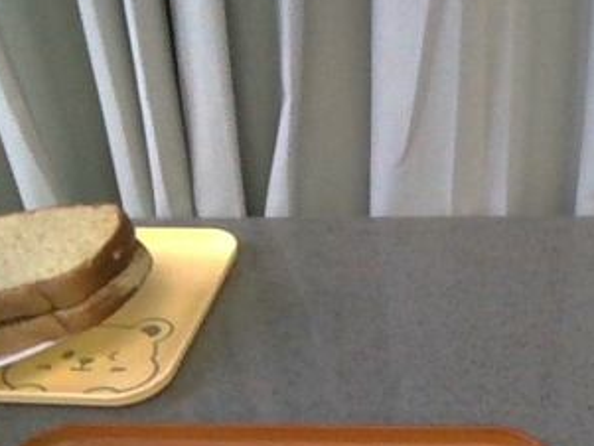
[request] Pick the nearer of point <519, 354> and point <48, 117>. Reply in plain English.
[reply] Point <519, 354> is closer.
[request] Which of these two is further from the camera: point <446, 411>, point <160, 324>? Reply in plain English.
[reply] It would be point <160, 324>.
[request] Please report the distance between the lens and point <289, 182>. Reply in plain English.
[reply] I'd estimate 27.8 inches.
[request] Let me know the depth of point <334, 271>. Reply in plain English.
[reply] Somewhere near 24.7 inches.
[request] Length of the straight line joining point <160, 324> and point <446, 411>? Reply in plain English.
[reply] It's about 8.9 inches.
[request] Give me the range from the camera to point <352, 245>. Reply in plain English.
[reply] It's 26.1 inches away.
[request] Based on this photo, what's the distance between point <48, 117> and point <334, 271>? Reply in plain English.
[reply] About 11.7 inches apart.
[request] What's the 3D distance point <289, 182> to point <519, 354>? Reply in plain English.
[reply] Around 11.0 inches.
